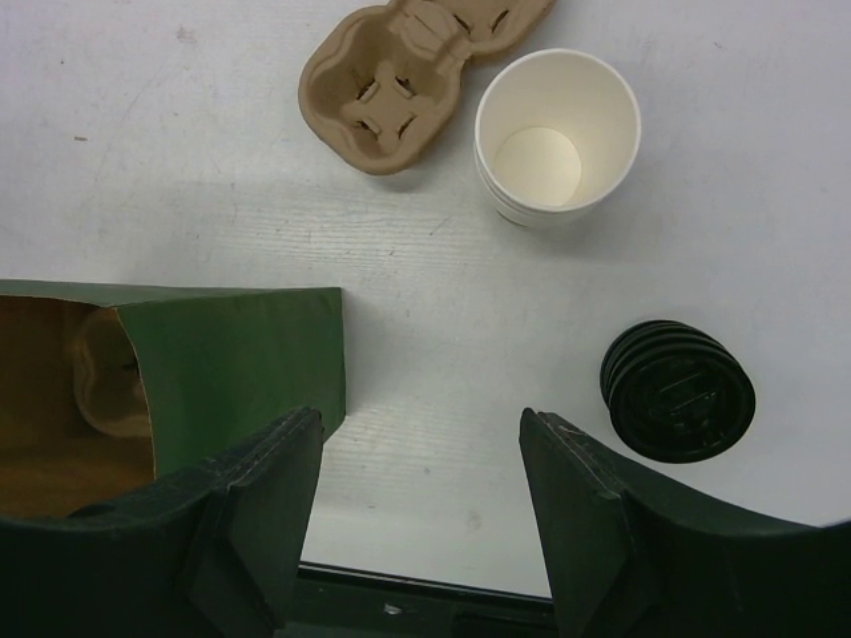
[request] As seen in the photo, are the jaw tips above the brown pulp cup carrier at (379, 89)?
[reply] no
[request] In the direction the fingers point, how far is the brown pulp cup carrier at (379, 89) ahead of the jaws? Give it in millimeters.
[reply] 322 millimeters
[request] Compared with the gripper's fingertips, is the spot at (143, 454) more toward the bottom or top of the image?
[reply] bottom
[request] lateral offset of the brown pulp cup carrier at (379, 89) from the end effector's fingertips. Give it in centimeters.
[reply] 3.1 centimeters left
